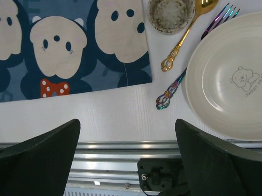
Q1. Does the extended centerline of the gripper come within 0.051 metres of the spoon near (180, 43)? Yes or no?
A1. no

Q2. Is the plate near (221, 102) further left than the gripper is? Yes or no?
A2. no

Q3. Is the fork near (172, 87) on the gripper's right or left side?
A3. right

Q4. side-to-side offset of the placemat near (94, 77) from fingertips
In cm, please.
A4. 7.2 centimetres to the left

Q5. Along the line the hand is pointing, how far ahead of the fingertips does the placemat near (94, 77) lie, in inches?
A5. 6.6 inches

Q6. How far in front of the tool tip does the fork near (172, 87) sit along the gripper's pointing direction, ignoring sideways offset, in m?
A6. 0.127 metres

